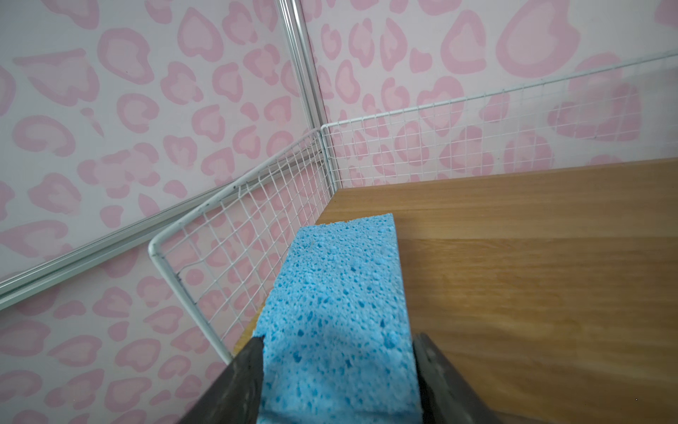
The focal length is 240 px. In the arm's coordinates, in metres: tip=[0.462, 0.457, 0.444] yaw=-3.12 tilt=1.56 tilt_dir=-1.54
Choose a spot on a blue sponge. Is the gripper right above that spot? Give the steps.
Blue sponge: pixel (337, 286)
Going straight down, the gripper lands at: (338, 358)
Offset right in the picture ≈ 0.000 m
Offset up in the picture ≈ 0.039 m
Picture right, in the arm's axes = (cos(yaw), sin(yaw)) = (cos(-3.12), sin(-3.12)) = (-1.000, -0.022)
Picture up, in the arm's axes = (-sin(yaw), cos(yaw)) = (0.022, -1.000)
Move = offset right * picture right + offset up * picture up = 0.000 * (-1.000, -0.022) + 0.039 * (0.022, -1.000) = (0.001, -0.039) m
Target = tip + move = (0.462, 0.457) + (0.001, -0.039) = (0.463, 0.418) m
Length of the move = sqrt(0.001^2 + (-0.039)^2) = 0.039 m
Lined up (within 0.02 m)? 0.039 >= 0.02, so no
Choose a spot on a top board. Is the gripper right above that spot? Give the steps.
Top board: pixel (514, 257)
Going straight down, the gripper lands at: (338, 358)
Offset right in the picture ≈ 0.101 m
Offset up in the picture ≈ 0.049 m
Picture right, in the arm's axes = (cos(yaw), sin(yaw)) = (cos(-3.12), sin(-3.12)) = (-1.000, -0.022)
Picture up, in the arm's axes = (-sin(yaw), cos(yaw)) = (0.022, -1.000)
Move = offset right * picture right + offset up * picture up = 0.101 * (-1.000, -0.022) + 0.049 * (0.022, -1.000) = (-0.100, -0.051) m
Target = tip + move = (0.462, 0.457) + (-0.100, -0.051) = (0.362, 0.406) m
Length of the move = sqrt((-0.100)^2 + (-0.051)^2) = 0.112 m
Lined up (within 0.02 m)? 0.112 >= 0.02, so no
